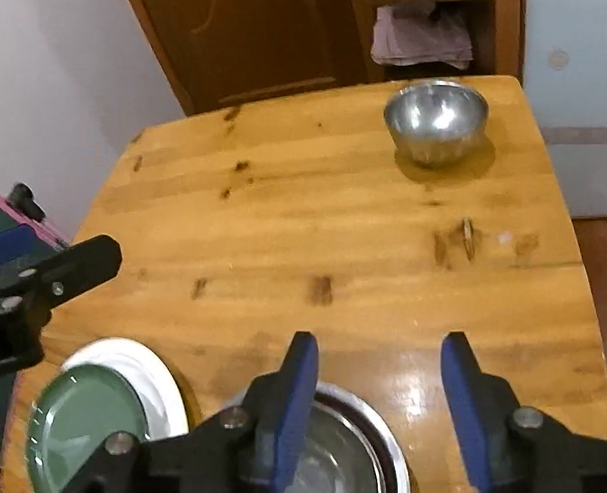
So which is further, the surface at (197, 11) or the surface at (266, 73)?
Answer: The surface at (266, 73).
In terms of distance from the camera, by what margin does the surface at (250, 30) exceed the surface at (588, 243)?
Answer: 40.7 centimetres.
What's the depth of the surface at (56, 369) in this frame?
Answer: 41.0 centimetres.
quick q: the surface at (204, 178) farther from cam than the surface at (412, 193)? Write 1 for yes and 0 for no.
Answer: 1
